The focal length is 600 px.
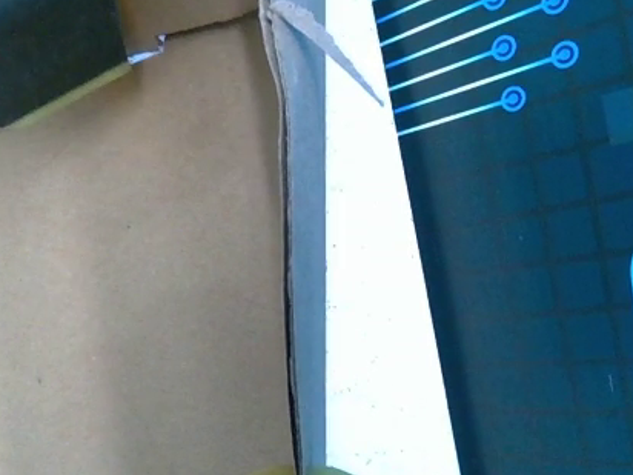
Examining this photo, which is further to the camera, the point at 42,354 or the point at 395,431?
the point at 395,431

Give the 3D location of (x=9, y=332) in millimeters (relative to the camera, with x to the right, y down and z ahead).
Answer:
(-98, 30, 187)

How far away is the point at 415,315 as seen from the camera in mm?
458

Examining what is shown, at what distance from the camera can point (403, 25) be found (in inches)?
19.21

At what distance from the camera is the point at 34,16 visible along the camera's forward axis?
0.114 m

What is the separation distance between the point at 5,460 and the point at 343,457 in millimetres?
231

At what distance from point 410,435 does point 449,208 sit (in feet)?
0.583

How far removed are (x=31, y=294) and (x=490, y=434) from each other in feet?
1.311

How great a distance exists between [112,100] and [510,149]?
13.18 inches

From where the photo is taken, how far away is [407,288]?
1.492ft

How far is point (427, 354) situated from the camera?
46.3 centimetres

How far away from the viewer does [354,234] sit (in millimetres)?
413

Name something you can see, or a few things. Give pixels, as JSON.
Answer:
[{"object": "paper box", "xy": [80, 331]}]

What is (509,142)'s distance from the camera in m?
0.448

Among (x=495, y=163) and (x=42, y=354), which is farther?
(x=495, y=163)

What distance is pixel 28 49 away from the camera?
0.402 feet

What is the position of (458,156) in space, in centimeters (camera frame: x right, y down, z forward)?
(10.9, -6.2, 47.2)

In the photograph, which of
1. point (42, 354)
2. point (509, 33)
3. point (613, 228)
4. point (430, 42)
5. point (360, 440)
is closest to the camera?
point (42, 354)
